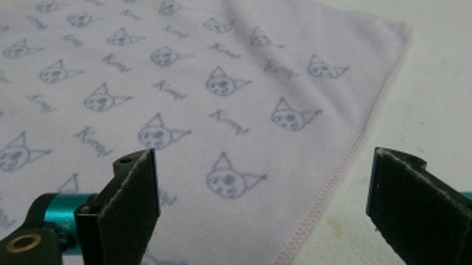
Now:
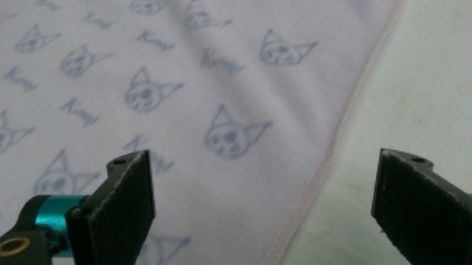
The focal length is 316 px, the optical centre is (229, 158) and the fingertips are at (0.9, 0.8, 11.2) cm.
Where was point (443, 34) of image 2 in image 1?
[435, 73]
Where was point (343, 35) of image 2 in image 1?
[367, 65]
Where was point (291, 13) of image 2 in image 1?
[328, 47]
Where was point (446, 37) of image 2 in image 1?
[437, 75]
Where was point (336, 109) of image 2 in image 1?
[365, 109]
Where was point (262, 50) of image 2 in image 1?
[309, 67]
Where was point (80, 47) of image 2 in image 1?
[164, 47]
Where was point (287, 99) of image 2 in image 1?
[330, 99]
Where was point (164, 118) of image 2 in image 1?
[239, 102]
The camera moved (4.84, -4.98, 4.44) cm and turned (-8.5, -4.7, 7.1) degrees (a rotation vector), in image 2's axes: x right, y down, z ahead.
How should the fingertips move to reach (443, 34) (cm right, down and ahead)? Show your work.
In image 1: (435, 73)
Lens distortion: small
With the camera's turn undone = (435, 73) rotated by (8.5, 4.7, -7.1) degrees = (472, -17)
Shift in y = -17 - 34 = -51 px
Pixels from centre = -17 - 158 = -175 px
Depth = (focal length * move down - pixels from centre * move ahead) / shift = (316 * (-4.98) - (-175) * 4.44) / (-51) = (-1573.68 - (-777)) / (-51) = -796.68 / (-51) = 15.6 cm
Right of the camera = (x - centre x) * depth / focal length = (443 - 229) * 15.6 / 316 = 10.6 cm
Down from the camera = (y - centre y) * depth / focal length = (34 - 158) * 15.6 / 316 = -6.1 cm
Offset = (right, down, depth) - fingertips = (10.6, -6.1, 15.6) - (0.9, 0.8, 11.2) = (9.7, -6.9, 4.4) cm
Would the fingertips close on that exact spot? no
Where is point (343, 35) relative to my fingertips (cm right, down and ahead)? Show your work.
In image 1: (367, 65)
Lens distortion: small
With the camera's turn undone = (367, 65) rotated by (8.5, 4.7, -7.1) degrees = (392, -14)
Shift in x = 392 - 343 = 49 px
Pixels from centre = 392 - 229 = 163 px
Depth = (focal length * move right - pixels from centre * move ahead) / shift = (316 * 4.84 - 163 * 4.44) / 49 = (1529.44 - 723.72) / 49 = 805.72 / 49 = 16.4 cm
Right of the camera = (x - centre x) * depth / focal length = (343 - 229) * 16.4 / 316 = 5.9 cm
Down from the camera = (y - centre y) * depth / focal length = (35 - 158) * 16.4 / 316 = -6.4 cm
Offset = (right, down, depth) - fingertips = (5.9, -6.4, 16.4) - (0.9, 0.8, 11.2) = (5.0, -7.2, 5.2) cm
Would the fingertips close on that exact spot? no
